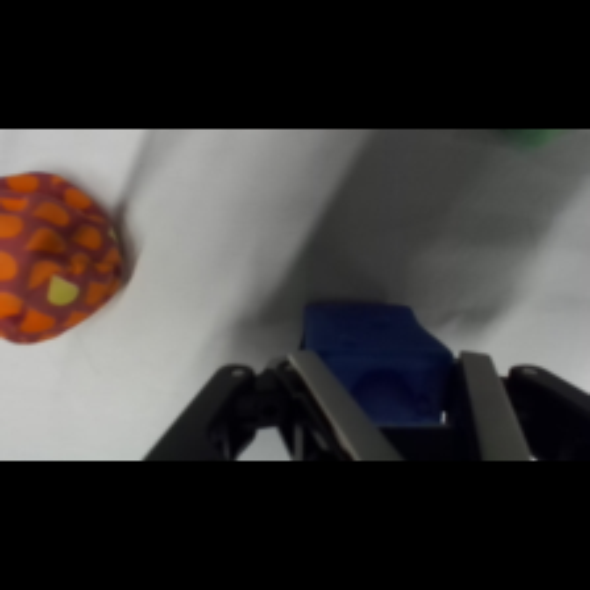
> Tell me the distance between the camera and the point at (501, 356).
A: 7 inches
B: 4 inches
A
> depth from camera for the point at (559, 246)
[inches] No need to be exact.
6 inches
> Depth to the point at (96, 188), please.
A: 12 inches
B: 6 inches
B
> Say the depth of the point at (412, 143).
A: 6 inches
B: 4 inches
A
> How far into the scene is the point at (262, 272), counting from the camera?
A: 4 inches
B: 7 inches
B
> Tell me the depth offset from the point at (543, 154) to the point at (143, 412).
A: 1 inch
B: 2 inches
B
